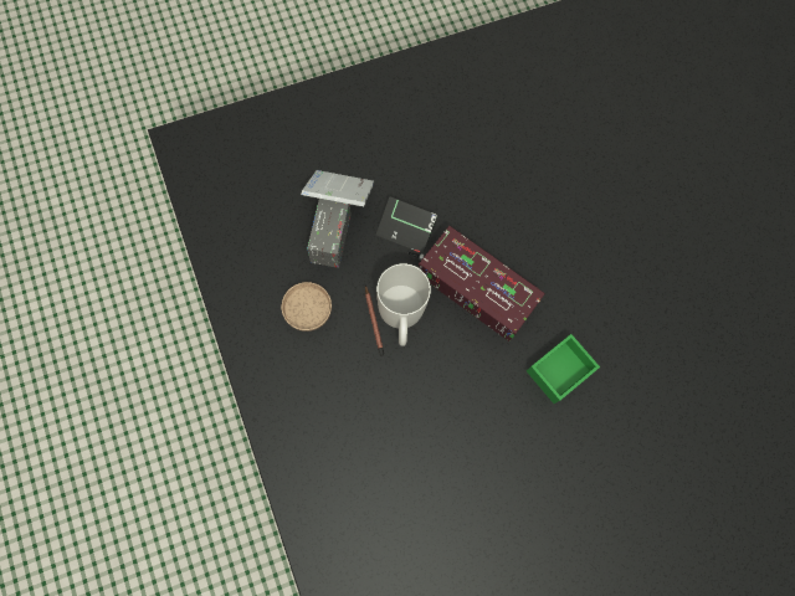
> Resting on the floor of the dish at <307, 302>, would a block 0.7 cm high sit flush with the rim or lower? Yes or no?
Yes.
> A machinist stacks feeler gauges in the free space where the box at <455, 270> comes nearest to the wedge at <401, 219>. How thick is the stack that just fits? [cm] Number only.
1.3
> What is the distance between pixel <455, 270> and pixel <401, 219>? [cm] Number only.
12.2
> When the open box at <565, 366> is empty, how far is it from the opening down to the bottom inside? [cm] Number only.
3.2
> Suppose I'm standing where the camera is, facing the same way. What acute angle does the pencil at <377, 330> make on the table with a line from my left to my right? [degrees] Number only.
76
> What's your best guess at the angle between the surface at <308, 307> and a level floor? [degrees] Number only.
0
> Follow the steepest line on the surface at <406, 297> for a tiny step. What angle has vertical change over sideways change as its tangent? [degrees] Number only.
0
